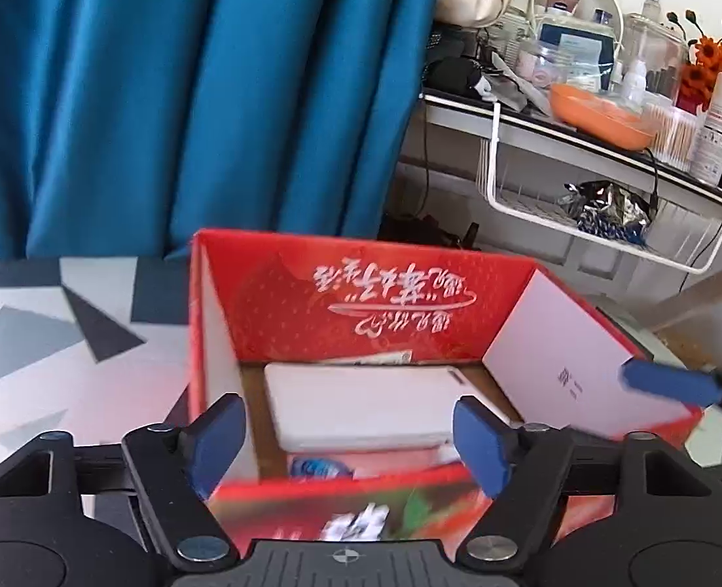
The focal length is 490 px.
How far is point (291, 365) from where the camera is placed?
1.307 feet

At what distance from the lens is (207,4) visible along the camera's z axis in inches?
13.97

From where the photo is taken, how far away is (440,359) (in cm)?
45.5

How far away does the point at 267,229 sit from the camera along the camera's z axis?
0.531m

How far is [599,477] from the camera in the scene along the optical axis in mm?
87

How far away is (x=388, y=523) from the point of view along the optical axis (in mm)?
192

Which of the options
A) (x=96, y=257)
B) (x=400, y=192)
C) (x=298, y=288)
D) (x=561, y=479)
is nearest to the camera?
(x=561, y=479)

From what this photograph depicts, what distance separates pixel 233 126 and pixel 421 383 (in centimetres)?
29.3

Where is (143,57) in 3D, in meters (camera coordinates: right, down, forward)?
(-0.185, -0.201, 0.354)

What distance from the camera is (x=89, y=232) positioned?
47.2 cm

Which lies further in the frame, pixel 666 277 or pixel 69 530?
pixel 666 277

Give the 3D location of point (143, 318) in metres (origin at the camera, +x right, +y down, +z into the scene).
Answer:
(-0.208, 0.024, 0.437)

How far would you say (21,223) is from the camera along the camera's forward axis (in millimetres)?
456

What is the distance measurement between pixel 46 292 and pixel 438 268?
389 millimetres

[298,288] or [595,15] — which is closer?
[298,288]

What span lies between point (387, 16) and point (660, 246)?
1033 millimetres

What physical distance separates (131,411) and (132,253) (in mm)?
239

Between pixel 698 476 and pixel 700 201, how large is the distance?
1.996 ft

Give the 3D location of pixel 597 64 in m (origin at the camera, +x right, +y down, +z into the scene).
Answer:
(0.404, -0.385, 0.695)

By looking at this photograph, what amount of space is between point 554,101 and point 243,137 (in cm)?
35.8

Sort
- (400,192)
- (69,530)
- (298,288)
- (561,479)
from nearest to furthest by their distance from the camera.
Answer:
1. (69,530)
2. (561,479)
3. (298,288)
4. (400,192)

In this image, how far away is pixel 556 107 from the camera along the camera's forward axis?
1.695ft

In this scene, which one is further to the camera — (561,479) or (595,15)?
(595,15)
